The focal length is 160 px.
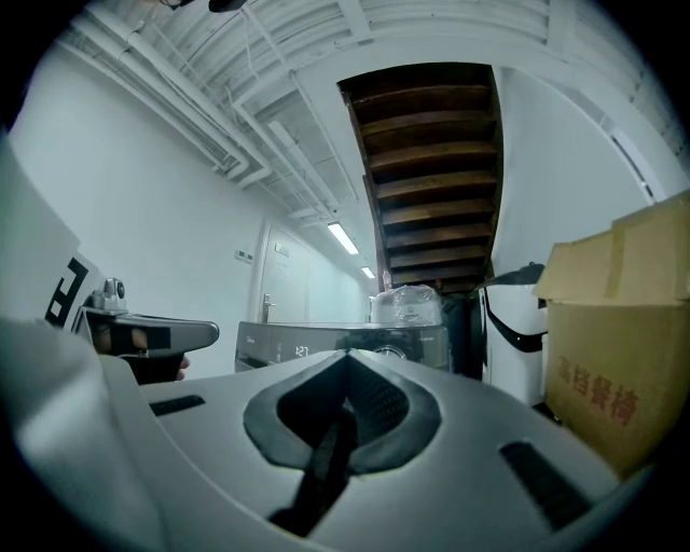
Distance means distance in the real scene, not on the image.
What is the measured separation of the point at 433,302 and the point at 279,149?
1.83 metres

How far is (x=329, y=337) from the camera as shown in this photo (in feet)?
1.00

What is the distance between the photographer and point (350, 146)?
4.231ft

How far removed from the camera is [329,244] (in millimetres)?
3553

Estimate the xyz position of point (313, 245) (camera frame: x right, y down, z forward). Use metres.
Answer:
(-0.608, -0.529, 2.906)

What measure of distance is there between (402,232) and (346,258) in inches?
102.07

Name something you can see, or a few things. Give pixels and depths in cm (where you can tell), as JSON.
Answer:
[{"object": "machine", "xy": [286, 344], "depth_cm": 34.4}, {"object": "white bin", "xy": [512, 325]}]

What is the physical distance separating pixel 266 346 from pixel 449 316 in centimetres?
178.3

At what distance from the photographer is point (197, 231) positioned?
1.08 metres

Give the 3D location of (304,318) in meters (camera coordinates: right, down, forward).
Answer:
(-0.649, 0.690, 2.423)

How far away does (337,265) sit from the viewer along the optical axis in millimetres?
3890

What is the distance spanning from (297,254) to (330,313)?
1.43 meters

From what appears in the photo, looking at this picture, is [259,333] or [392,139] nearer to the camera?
[259,333]

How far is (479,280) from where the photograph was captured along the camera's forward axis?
179.2 centimetres

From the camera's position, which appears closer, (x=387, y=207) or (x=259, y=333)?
(x=259, y=333)

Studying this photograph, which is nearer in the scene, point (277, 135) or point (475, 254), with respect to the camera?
point (277, 135)

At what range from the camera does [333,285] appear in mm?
3549

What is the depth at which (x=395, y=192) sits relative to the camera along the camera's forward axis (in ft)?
4.40
